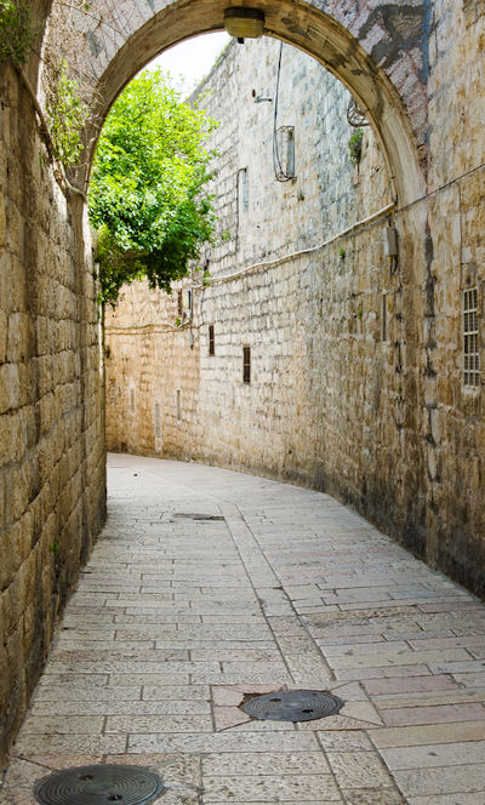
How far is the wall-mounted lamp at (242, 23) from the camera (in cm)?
804.7
